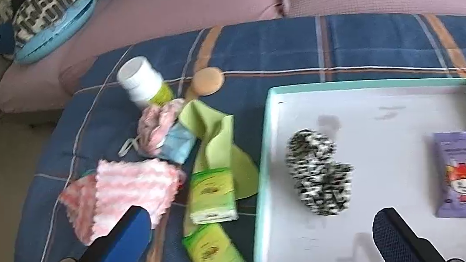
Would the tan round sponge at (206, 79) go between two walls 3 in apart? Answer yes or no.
Yes.
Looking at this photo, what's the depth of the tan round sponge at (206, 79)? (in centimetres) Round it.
41 cm.
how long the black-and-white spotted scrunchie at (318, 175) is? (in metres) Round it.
0.09 m.
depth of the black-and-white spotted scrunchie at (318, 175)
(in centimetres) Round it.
27 cm.
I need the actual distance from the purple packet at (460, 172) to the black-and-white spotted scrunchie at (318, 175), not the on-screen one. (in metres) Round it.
0.16 m.
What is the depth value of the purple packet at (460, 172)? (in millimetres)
232 mm.
